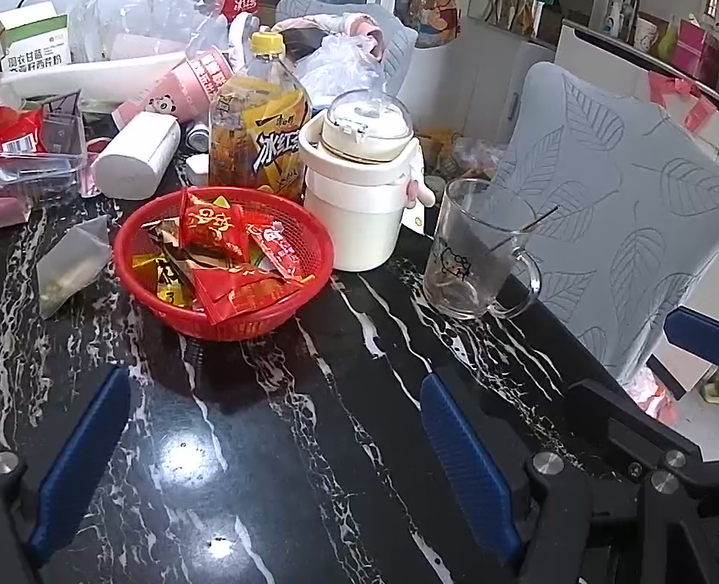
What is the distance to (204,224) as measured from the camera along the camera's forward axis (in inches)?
12.68

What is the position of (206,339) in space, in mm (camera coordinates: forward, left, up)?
(343, 120, -39)

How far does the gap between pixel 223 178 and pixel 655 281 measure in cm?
60.9

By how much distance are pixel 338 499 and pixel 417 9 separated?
6.846ft

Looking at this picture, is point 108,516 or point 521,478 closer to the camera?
point 521,478

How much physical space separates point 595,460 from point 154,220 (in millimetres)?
439

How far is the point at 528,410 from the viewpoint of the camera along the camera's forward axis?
0.354 metres

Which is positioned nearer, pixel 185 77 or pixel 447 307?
pixel 447 307

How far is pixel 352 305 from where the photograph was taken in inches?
16.10

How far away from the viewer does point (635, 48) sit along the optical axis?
1.264m

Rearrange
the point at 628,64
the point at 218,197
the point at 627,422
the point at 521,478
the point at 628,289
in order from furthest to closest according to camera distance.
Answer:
the point at 628,64, the point at 628,289, the point at 218,197, the point at 627,422, the point at 521,478

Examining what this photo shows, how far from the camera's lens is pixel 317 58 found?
622 millimetres

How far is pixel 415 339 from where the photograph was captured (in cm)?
39.3

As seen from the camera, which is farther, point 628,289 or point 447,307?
point 628,289

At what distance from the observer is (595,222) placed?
64.0cm

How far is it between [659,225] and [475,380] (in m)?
0.442

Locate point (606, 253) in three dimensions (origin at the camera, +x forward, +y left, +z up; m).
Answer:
(0.626, -0.387, 0.050)

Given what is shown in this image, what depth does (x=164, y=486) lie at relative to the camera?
0.806 ft

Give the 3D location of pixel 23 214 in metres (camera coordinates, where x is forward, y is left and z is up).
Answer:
(0.384, 0.359, 0.078)

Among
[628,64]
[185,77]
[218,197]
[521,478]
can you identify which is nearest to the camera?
[521,478]

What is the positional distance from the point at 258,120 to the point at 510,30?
2143 millimetres

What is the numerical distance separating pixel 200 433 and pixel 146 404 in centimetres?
4.5

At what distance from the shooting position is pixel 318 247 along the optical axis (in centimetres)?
37.9
